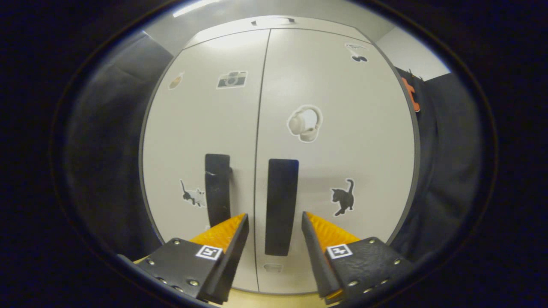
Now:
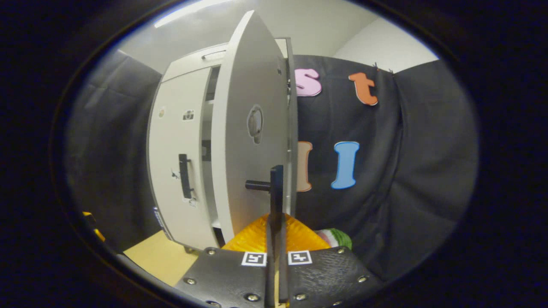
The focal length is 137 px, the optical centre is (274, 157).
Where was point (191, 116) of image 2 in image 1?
[238, 80]
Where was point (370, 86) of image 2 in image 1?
[412, 92]
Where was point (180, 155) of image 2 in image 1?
[213, 158]
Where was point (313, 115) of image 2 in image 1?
hidden
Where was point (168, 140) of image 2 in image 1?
[180, 125]
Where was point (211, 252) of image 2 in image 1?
on the gripper
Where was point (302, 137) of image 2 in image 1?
hidden
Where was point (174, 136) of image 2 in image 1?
[194, 117]
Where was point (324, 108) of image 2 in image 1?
hidden
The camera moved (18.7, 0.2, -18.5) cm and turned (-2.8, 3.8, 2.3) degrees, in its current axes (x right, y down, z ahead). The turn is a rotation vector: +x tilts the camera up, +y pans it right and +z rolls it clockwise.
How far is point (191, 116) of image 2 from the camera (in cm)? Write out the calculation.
Match in image 1: (238, 80)
Lens distortion: too large to triangulate
Depth ≈ 35.4 cm
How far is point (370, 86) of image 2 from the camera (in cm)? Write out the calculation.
Match in image 1: (412, 92)
Lens distortion: too large to triangulate
Depth ≈ 64.8 cm
